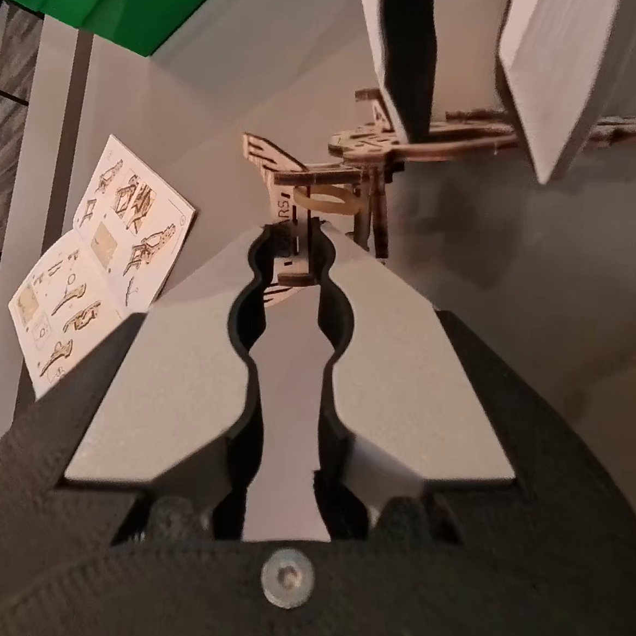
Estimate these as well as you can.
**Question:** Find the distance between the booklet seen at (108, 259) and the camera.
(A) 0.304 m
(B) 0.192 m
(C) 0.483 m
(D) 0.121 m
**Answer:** A

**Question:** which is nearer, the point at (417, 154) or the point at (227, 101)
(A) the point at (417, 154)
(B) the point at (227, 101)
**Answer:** A

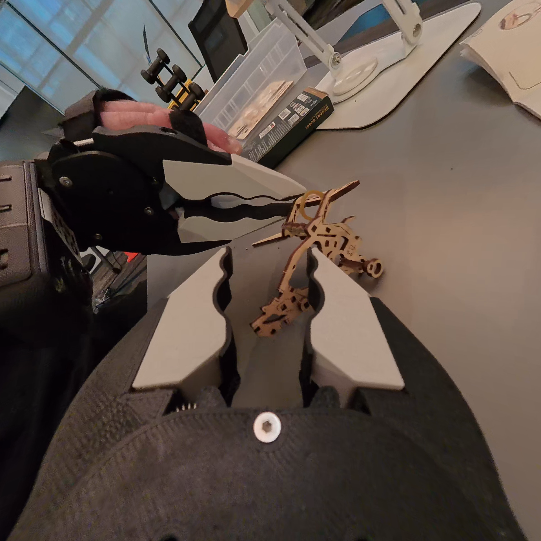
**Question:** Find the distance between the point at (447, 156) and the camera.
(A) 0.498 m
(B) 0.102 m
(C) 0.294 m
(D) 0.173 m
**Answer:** D

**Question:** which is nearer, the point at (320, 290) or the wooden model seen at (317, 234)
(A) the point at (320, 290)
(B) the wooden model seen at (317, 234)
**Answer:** A

